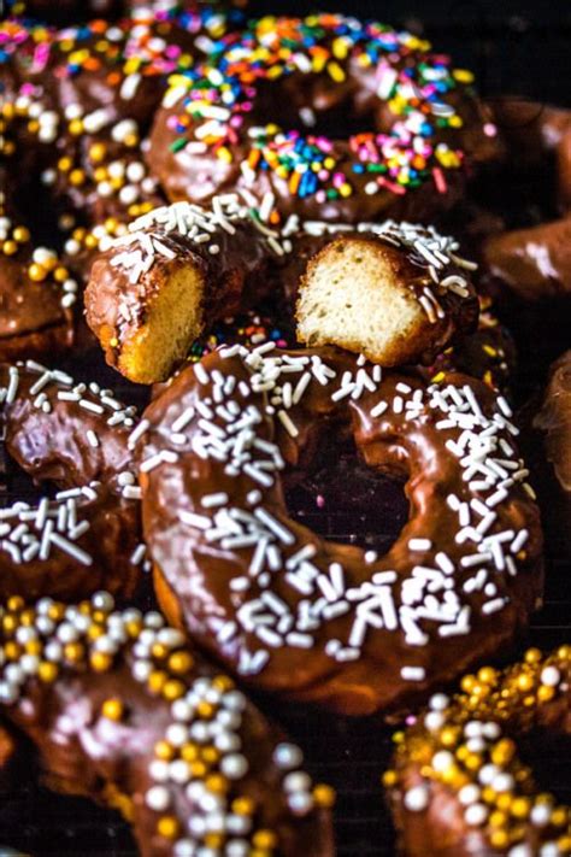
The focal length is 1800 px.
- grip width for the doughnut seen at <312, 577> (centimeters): 8
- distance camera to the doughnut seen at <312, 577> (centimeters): 34
